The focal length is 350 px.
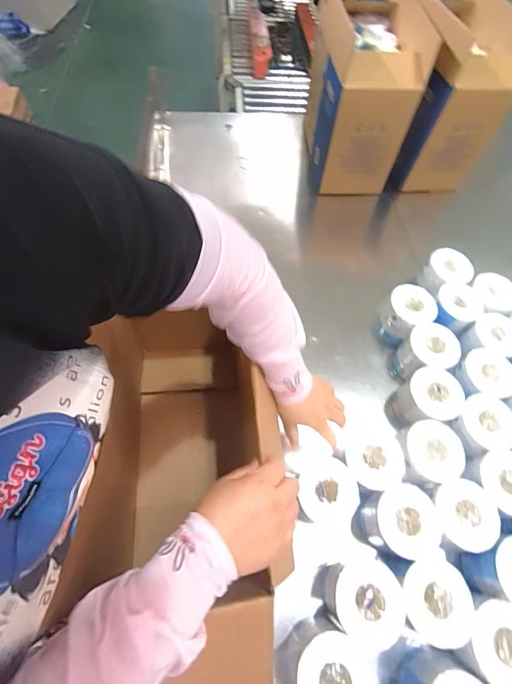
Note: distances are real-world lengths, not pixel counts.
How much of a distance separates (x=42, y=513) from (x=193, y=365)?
55.9cm

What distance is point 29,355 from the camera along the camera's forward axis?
0.18 m

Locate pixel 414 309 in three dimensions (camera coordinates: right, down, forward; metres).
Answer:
(0.360, -0.081, 0.779)

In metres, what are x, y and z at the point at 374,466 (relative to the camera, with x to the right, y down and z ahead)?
(0.208, 0.209, 0.634)

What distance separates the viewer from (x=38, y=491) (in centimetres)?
23.0

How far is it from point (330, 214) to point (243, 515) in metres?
1.08

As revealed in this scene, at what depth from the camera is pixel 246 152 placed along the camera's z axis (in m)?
1.29

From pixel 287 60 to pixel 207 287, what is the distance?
89.22 inches

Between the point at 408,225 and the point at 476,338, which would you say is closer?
the point at 476,338

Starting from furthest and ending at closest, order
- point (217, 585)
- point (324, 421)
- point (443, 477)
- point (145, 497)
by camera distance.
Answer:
point (145, 497) → point (443, 477) → point (324, 421) → point (217, 585)

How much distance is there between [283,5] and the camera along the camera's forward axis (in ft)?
6.16

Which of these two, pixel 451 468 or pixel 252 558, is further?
pixel 451 468

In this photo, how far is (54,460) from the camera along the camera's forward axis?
234mm

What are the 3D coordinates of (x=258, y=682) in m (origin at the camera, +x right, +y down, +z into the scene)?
(0.004, 0.316, 0.373)

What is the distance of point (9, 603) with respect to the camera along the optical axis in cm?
22.3

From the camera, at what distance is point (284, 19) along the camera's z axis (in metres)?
1.97

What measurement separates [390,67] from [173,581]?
1122mm

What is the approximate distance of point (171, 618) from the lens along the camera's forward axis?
0.992 ft

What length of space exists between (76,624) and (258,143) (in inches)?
52.69

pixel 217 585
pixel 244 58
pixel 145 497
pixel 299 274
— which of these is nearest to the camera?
pixel 217 585

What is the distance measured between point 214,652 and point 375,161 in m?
1.06

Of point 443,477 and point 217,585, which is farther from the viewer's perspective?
point 443,477

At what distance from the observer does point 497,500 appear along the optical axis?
614mm
